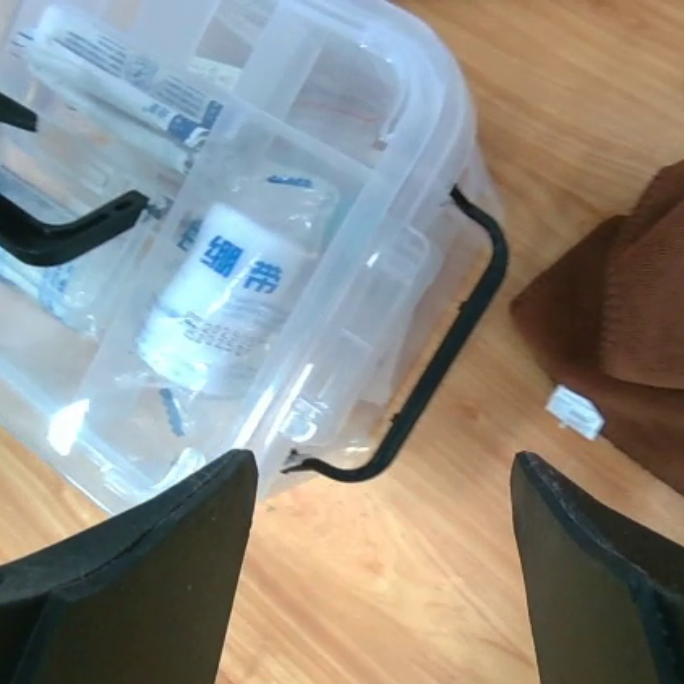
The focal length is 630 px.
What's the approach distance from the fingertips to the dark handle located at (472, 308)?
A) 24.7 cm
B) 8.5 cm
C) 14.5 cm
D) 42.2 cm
B
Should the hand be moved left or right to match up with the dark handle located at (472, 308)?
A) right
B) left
A
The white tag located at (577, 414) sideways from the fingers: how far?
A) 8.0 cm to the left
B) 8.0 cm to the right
B
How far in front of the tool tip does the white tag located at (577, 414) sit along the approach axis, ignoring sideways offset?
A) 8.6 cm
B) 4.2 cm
A
